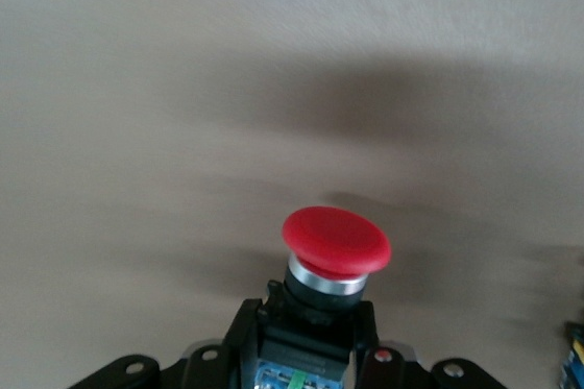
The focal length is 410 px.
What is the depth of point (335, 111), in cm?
17.3
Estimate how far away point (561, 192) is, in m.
0.17
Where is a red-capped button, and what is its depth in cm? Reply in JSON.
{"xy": [335, 242], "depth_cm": 13.8}
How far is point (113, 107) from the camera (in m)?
0.19
